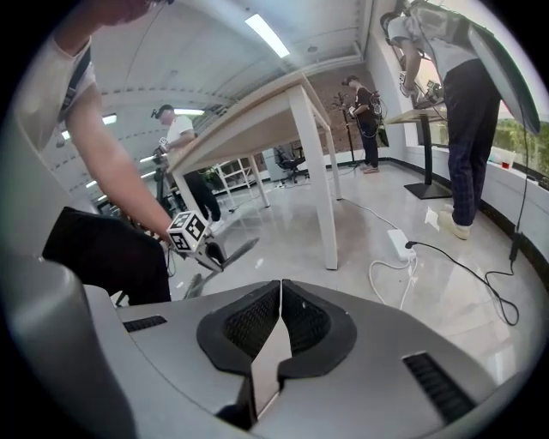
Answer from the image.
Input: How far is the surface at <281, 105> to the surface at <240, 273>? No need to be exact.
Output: 30 in.
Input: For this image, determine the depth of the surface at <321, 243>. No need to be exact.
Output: 28 in.
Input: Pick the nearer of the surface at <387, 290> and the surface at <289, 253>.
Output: The surface at <387, 290>.
